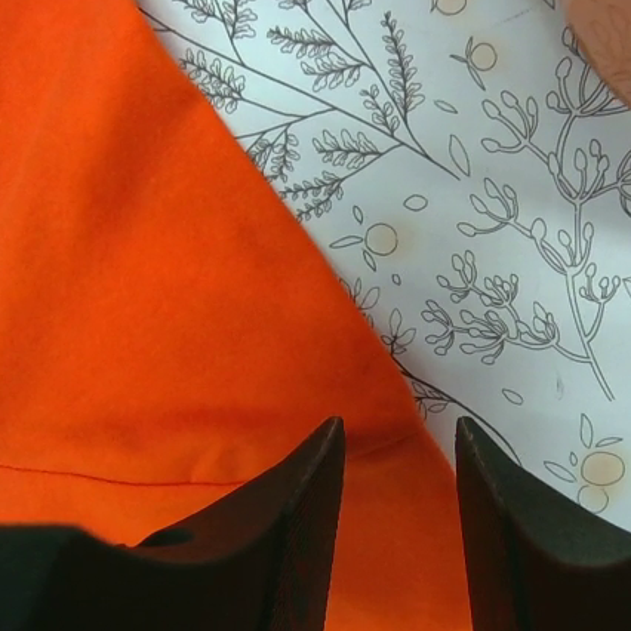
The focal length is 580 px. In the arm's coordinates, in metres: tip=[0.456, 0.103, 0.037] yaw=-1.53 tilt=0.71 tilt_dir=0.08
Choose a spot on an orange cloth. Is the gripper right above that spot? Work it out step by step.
Orange cloth: pixel (144, 332)
Going straight down, the gripper lands at: (401, 407)
Gap right in the image ≈ -0.074 m
Gap up in the image ≈ 0.022 m
Image right, in the arm's axes = (cos(yaw), sin(yaw)) = (cos(-1.53), sin(-1.53)) = (0.041, -0.999)
Image up, in the arm's axes = (-sin(yaw), cos(yaw)) = (0.999, 0.041)
Move = gap right · image right + gap up · image up = -0.074 · (0.041, -0.999) + 0.022 · (0.999, 0.041) = (0.019, 0.075) m
Target = tip + move = (0.456, 0.103) + (0.019, 0.075) = (0.475, 0.178) m
Length of the move = √(0.019² + 0.075²) = 0.077 m
Lined up (within 0.02 m)? 0.077 ≥ 0.02, so no
